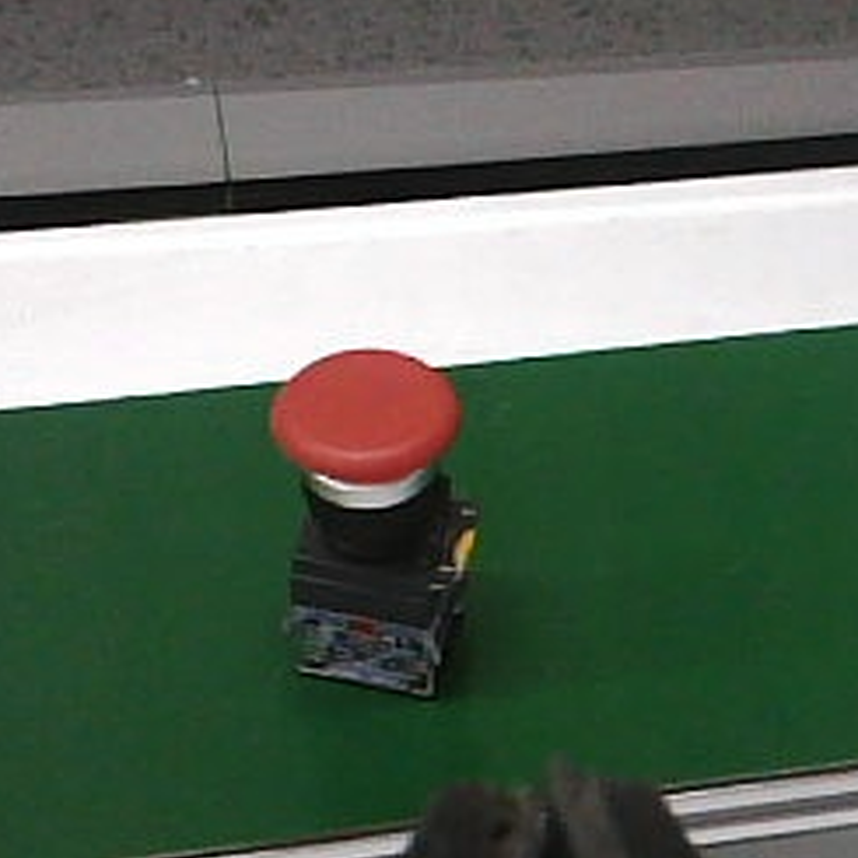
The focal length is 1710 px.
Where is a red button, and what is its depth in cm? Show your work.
Position in the image: (365, 414)
Opposite edges: (271, 416), (460, 416)
Apparent size = 460 − 271 = 189 px
True size ≈ 3.8 cm
Depth = focal length × true size ÷ apparent size = 1710 × 3.8 ÷ 189 = 34.4 cm
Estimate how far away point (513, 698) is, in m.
0.39
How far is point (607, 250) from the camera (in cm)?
62.4
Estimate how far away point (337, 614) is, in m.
0.37
